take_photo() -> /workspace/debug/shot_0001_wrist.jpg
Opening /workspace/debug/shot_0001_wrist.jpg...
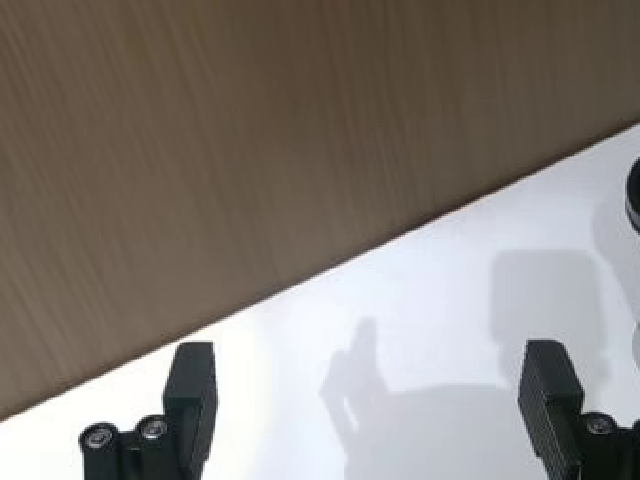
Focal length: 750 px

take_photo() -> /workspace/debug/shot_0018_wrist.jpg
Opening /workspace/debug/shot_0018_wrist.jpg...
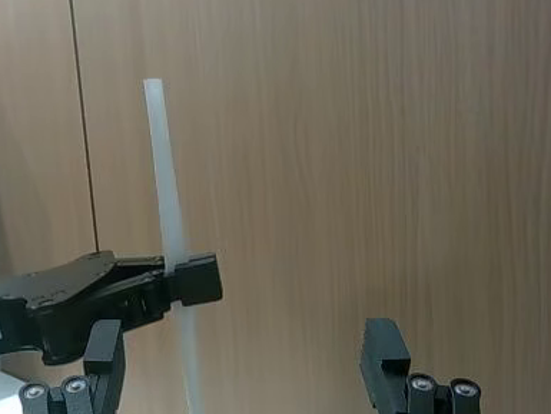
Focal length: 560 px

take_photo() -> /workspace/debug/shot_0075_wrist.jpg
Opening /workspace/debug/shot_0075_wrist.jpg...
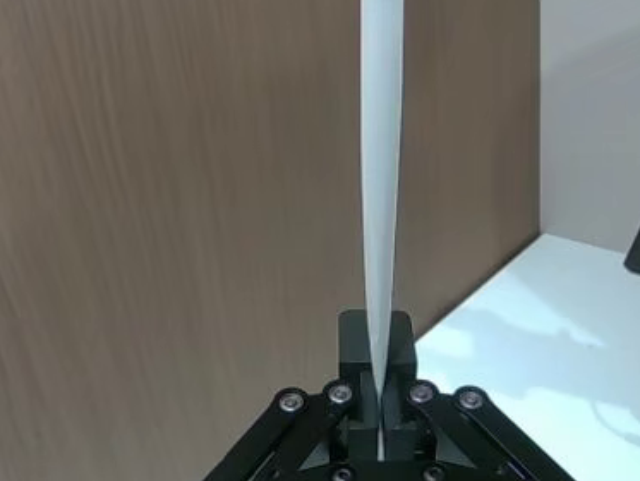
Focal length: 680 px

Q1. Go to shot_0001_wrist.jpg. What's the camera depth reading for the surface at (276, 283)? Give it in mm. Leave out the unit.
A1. 426

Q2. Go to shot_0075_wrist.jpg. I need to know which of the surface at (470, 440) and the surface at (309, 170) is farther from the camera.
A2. surface at (309, 170)

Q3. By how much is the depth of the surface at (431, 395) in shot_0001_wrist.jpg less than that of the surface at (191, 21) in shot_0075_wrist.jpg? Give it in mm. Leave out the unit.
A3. 71

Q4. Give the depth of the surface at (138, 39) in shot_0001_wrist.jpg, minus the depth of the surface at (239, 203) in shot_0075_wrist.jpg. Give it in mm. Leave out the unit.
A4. -102

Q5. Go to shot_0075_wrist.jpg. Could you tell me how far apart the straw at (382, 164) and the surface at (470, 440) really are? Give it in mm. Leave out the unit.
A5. 59

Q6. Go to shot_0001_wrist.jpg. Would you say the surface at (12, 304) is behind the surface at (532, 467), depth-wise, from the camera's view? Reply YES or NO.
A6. YES.

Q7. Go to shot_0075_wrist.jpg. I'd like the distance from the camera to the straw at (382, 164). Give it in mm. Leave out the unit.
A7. 143

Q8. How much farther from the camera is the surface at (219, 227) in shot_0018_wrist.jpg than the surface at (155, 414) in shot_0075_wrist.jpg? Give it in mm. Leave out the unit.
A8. 141

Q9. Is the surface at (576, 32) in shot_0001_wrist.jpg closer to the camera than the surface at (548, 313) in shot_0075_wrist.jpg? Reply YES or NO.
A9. YES.

